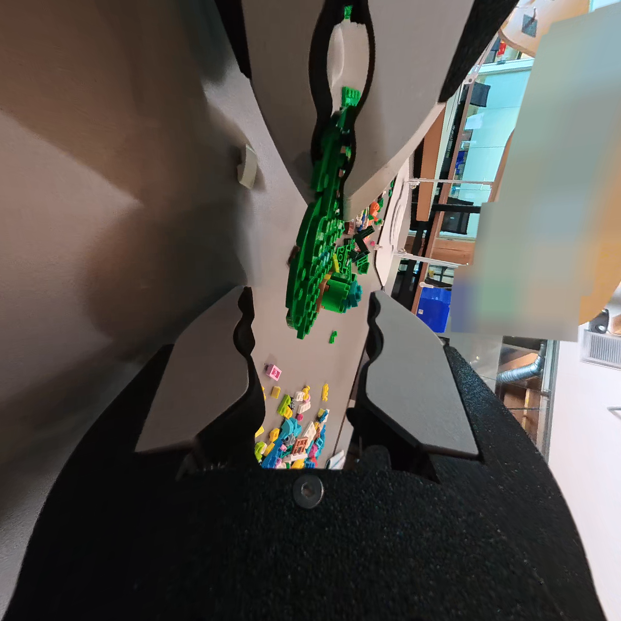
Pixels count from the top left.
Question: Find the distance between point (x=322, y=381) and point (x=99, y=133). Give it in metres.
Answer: Looks like 0.291 m.

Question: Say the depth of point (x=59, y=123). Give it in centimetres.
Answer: Close to 6.4 cm.

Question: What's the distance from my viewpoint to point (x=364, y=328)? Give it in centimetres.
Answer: Somewhere near 48.1 cm.

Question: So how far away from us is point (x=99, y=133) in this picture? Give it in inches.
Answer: I'd estimate 2.8 in.

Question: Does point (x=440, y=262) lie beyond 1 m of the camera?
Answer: no

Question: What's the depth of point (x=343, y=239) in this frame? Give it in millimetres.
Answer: 273 mm from the camera.

